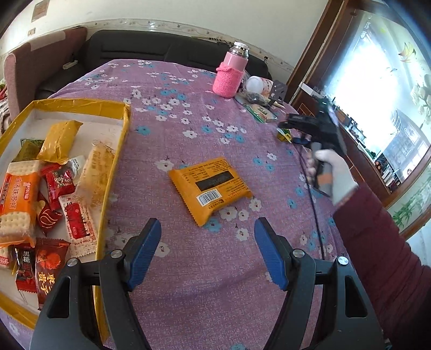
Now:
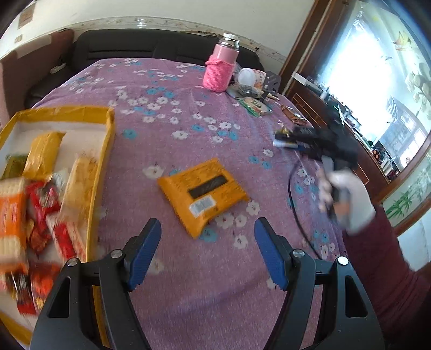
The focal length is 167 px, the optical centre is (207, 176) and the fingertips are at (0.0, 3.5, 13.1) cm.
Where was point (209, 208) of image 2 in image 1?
[215, 200]
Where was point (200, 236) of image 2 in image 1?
[205, 225]
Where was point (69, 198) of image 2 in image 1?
[85, 181]
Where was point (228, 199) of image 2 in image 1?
[232, 194]
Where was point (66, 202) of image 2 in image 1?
[81, 185]
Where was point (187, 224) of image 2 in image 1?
[194, 213]
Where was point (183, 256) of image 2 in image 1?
[189, 243]
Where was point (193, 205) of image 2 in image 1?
[200, 196]
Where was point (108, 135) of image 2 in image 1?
[125, 129]
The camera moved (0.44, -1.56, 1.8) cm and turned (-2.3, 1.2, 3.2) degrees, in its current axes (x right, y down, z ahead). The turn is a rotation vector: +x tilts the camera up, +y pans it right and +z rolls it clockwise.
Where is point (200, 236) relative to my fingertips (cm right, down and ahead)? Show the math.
In image 1: (205, 225)
Lens distortion: small
Without the rotation = (205, 225) rotated by (2.3, -1.2, -3.2) degrees = (204, 218)
Shift in y = 218 - 236 = -18 px
Pixels from centre = 218 - 176 = 42 px
Depth = (focal length · move down - pixels from centre · move ahead) / shift = (167 · (-1.56) - 42 · 1.8) / (-18) = (-260.52 - 75.6) / (-18) = -336.12 / (-18) = 18.7 cm
Right of the camera ≈ -0.8 cm
Down from the camera ≈ 7.0 cm
From the fingertips = (right, down, depth) - fingertips = (-0.8, 7.0, 18.7) - (0.0, 3.5, 13.1) = (-0.8, 3.5, 5.6) cm
Between the fingers? no
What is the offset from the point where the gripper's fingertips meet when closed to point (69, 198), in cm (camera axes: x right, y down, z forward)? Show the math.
In image 1: (85, 181)
Lens distortion: too large to triangulate
Depth by eye ≈ 12.5 cm
Right of the camera ≈ -14.0 cm
Down from the camera ≈ 2.2 cm
From the fingertips = (right, down, depth) - fingertips = (-14.0, 2.2, 12.5) - (0.0, 3.5, 13.1) = (-14.0, -1.3, -0.6) cm
Between the fingers? no
